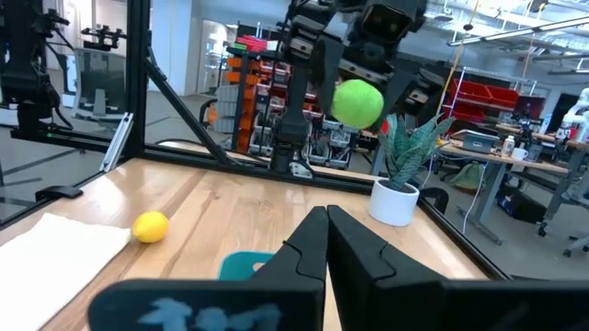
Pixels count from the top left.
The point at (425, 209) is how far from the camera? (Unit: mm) The distance between the lens and the point at (425, 209) is 686 millimeters.
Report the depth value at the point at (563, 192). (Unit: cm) Along the camera's viewing axis, the point at (563, 192) is 260.4 centimeters out.
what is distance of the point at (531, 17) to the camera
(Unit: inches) The point at (531, 17) lies at roughly 151.3 inches from the camera.
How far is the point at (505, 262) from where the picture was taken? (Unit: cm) Seen from the camera, the point at (505, 262) lies at a depth of 207.1 centimeters.
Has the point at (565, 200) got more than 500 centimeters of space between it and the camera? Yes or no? no
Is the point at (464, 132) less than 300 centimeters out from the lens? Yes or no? yes
